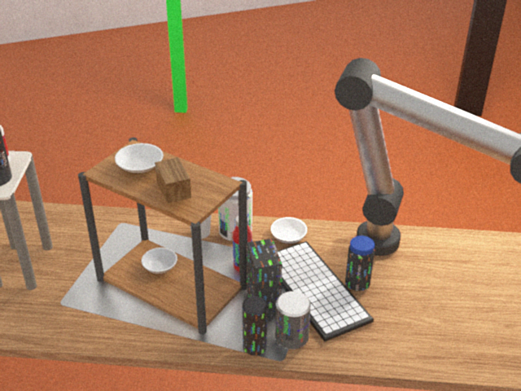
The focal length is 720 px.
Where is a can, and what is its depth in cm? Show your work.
Location: (292, 320)
Endpoints: (291, 349), (293, 292)
Apparent span = √((293 − 291)² + (349 − 292)²) = 57 px
True span ≈ 12.5 cm
Distance from the camera = focal length × true span / apparent span = 720 × 12.5 / 57 = 157.9 cm
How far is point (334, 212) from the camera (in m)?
3.294
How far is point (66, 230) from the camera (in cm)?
189.6
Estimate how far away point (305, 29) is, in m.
4.847
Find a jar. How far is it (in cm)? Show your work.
Location: (360, 263)
Endpoints: (347, 261), (372, 264)
Apparent span = √((372 − 347)² + (264 − 261)²) = 25 px
True span ≈ 5.8 cm
Distance from the camera = focal length × true span / apparent span = 720 × 5.8 / 25 = 167.0 cm
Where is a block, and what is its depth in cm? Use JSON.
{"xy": [172, 180], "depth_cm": 146.1}
